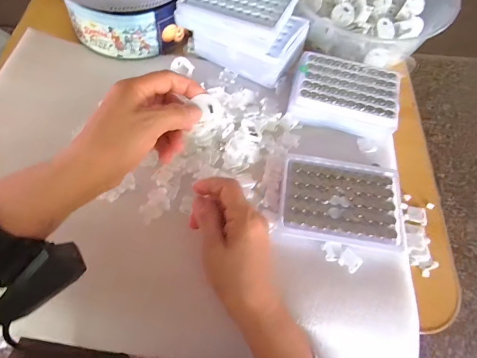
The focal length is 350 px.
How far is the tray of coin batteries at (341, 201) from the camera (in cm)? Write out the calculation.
Edges: (281, 191), (401, 211)
Real size ≈ 13.5 cm
Size in pixels = √((401 − 281)² + (211 − 191)²) = 122 px
Distance = focal length × real size / size in pixels = 350 × 13.5 / 122 = 38.7 cm
